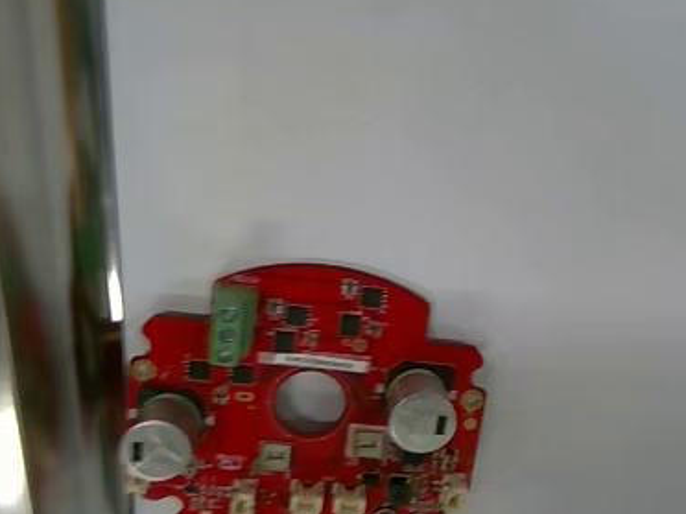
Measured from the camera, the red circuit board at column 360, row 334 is 183 mm away.
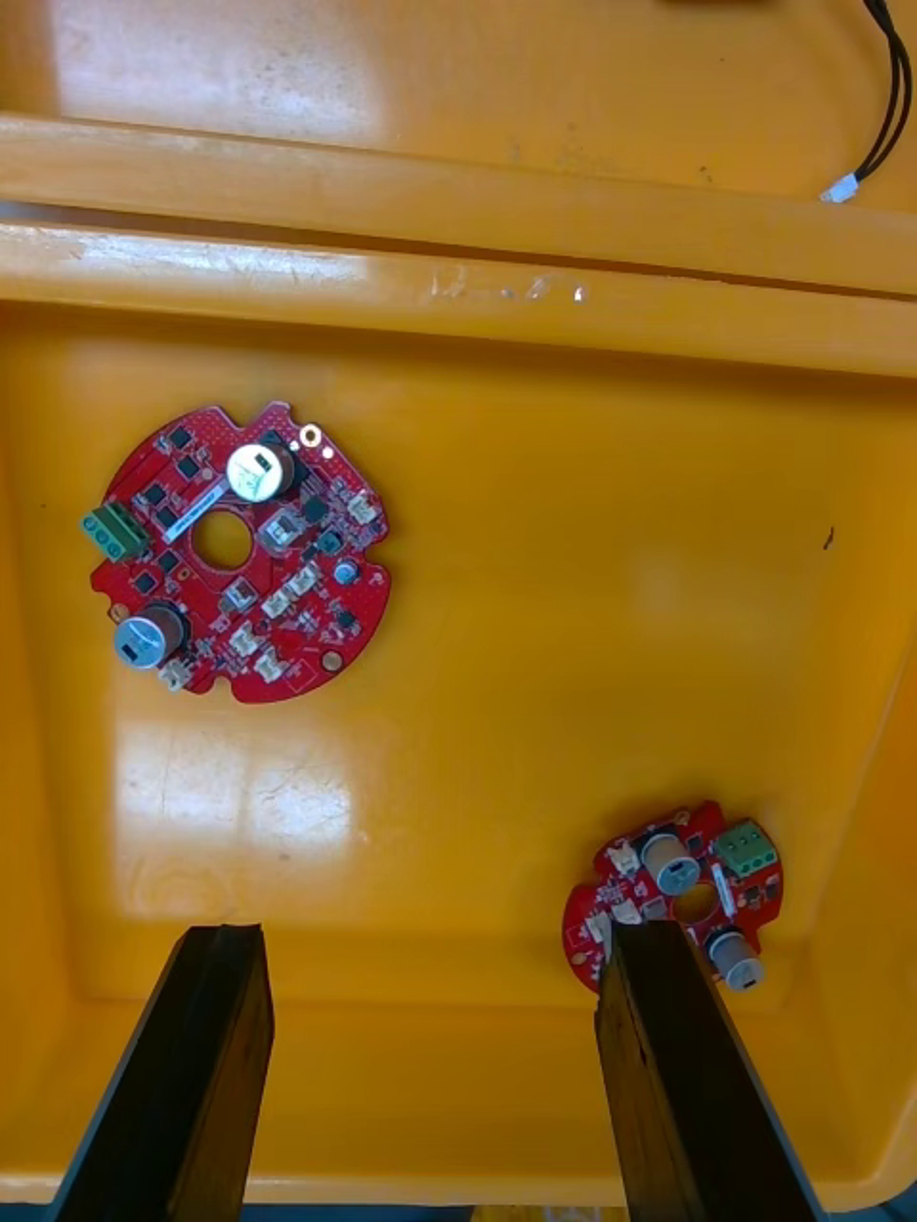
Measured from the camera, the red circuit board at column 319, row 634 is 233 mm away.
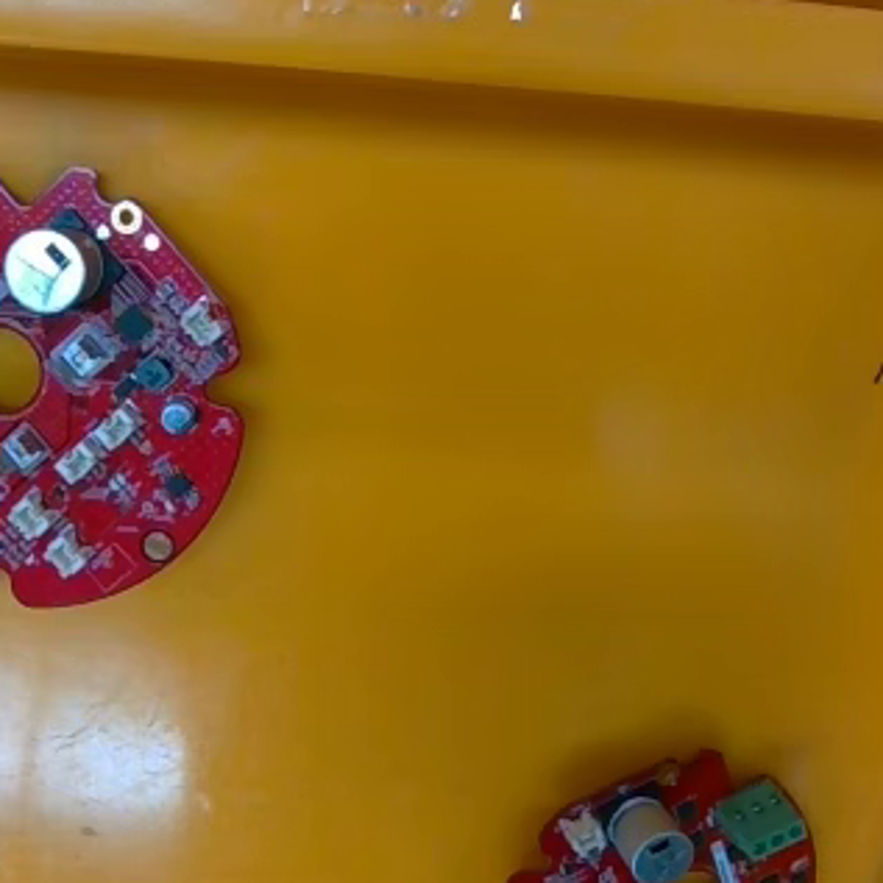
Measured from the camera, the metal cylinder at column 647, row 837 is 260 mm away.
